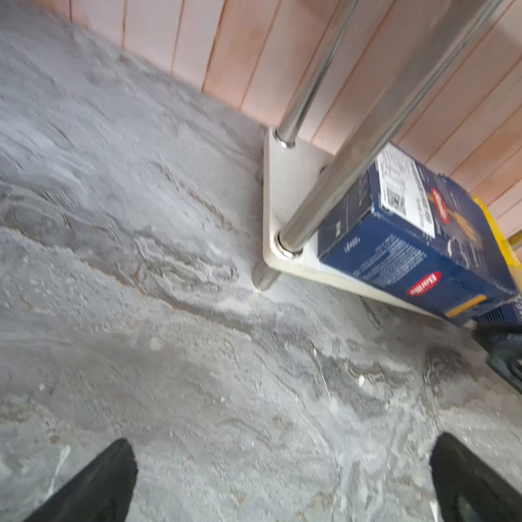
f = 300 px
How far left or right of the fingertips is the wide Barilla box @ (406, 234)? A rough figure will do. right 11 cm
Along the approach vector, what's the offset from the TCP to the wide Barilla box @ (406, 234)? A rough figure will do. 18 cm
